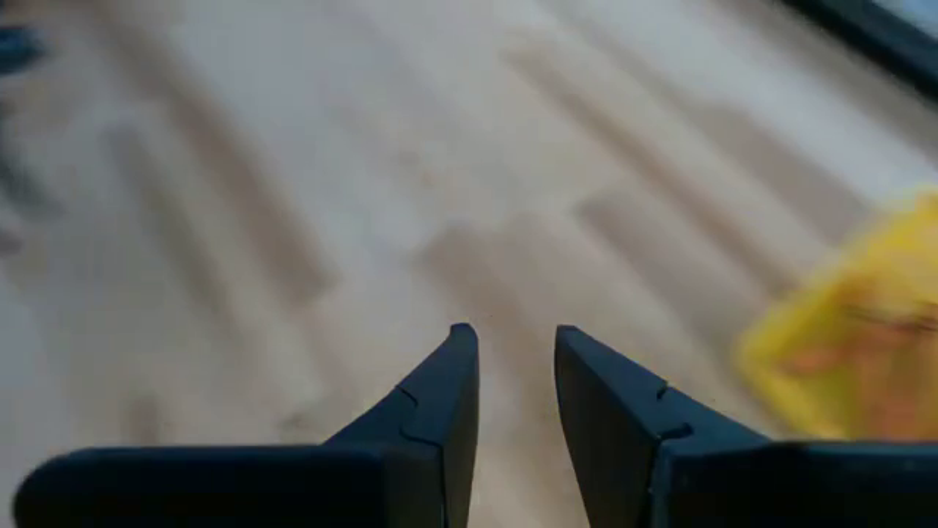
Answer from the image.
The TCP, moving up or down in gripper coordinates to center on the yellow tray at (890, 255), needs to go 2.2 centimetres down.
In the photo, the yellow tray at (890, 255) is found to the right of the gripper.
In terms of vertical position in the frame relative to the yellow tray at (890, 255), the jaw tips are further down.
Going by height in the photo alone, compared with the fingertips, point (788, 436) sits lower.
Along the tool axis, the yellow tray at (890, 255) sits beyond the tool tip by 12.2 centimetres.
